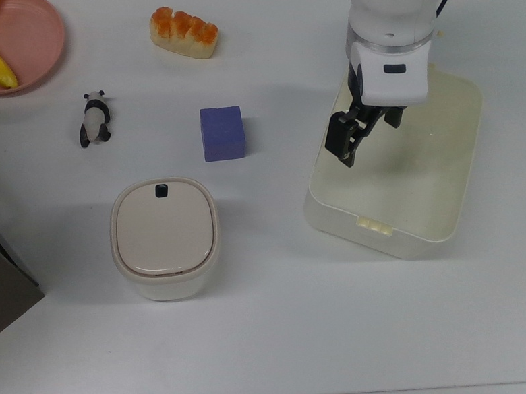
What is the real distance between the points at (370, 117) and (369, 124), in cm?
0.9
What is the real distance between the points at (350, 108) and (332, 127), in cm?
3.1
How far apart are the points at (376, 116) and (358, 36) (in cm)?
13.3
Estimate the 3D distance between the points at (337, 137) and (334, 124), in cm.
1.8
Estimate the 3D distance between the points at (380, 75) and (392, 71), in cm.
1.4
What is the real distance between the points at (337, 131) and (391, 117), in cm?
12.9
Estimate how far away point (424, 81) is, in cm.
59.8
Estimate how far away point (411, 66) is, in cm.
60.4
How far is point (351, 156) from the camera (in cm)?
76.0
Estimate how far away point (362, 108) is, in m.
0.70
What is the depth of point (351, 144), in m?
0.74
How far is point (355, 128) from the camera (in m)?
0.73
